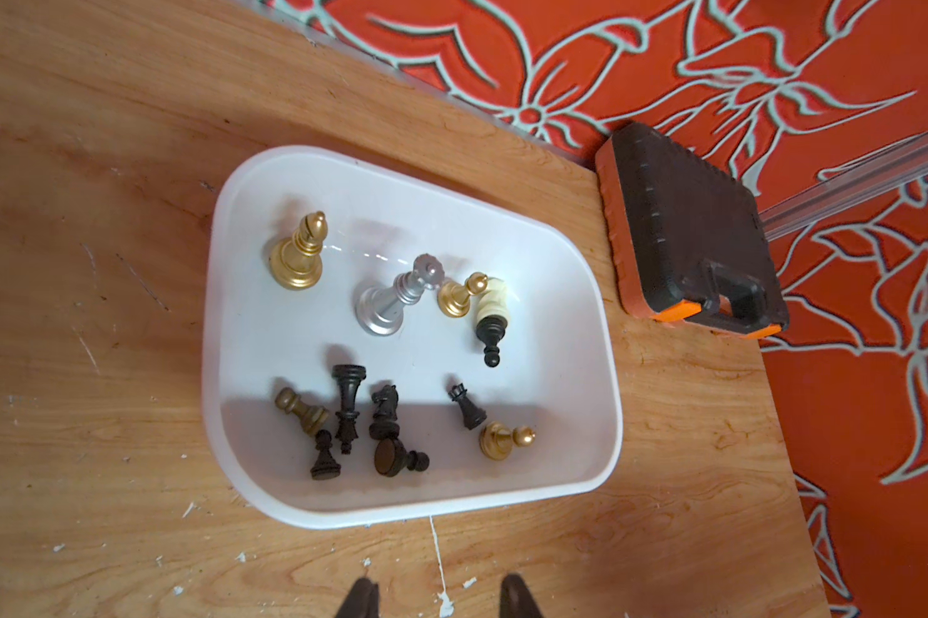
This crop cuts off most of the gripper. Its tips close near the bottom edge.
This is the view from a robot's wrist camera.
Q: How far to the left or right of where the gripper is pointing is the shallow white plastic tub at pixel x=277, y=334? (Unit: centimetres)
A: Left: 8.8 centimetres.
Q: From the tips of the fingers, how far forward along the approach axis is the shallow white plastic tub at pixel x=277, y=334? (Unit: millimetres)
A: Approximately 151 millimetres.
